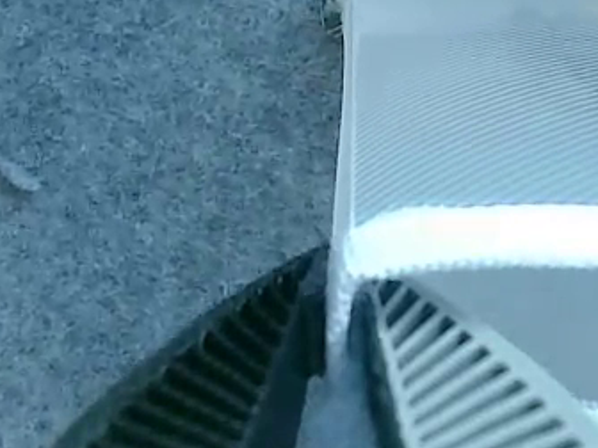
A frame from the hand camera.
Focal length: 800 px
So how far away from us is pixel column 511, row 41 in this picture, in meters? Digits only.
0.273
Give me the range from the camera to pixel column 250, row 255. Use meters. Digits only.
0.299
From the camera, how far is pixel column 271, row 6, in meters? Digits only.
0.303
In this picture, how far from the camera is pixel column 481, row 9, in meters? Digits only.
0.284
